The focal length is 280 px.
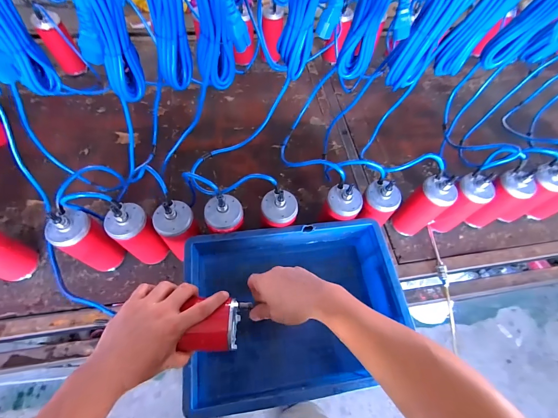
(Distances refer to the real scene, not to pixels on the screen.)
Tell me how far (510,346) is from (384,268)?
1.376m

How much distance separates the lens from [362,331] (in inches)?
12.95

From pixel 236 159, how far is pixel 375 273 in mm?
491

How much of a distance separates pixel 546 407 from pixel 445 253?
1244mm

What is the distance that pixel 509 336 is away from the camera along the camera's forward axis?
138.9 centimetres

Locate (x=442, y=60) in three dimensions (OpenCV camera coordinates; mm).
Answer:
(340, -309, 577)

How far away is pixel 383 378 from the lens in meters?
0.316

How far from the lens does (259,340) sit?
0.560 metres

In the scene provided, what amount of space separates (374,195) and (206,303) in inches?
15.76

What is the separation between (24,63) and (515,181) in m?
0.972

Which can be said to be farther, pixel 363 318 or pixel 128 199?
pixel 128 199

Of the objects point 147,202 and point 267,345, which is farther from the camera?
point 147,202

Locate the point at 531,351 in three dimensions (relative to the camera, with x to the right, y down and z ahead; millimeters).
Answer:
(1250, 708, 1374)

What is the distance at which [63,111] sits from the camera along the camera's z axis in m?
0.850

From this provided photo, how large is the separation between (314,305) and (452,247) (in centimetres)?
55.6

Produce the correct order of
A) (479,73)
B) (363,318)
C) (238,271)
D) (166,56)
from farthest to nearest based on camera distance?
(479,73), (238,271), (166,56), (363,318)

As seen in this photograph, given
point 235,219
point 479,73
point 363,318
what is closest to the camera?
point 363,318

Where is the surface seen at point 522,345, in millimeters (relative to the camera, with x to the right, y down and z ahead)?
(1223, 683, 1392)

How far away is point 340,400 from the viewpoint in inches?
48.04

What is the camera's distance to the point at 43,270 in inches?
25.17

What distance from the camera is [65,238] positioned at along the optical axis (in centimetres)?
49.9

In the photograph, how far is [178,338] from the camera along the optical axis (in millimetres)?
380

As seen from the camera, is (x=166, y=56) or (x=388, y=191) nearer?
(x=166, y=56)
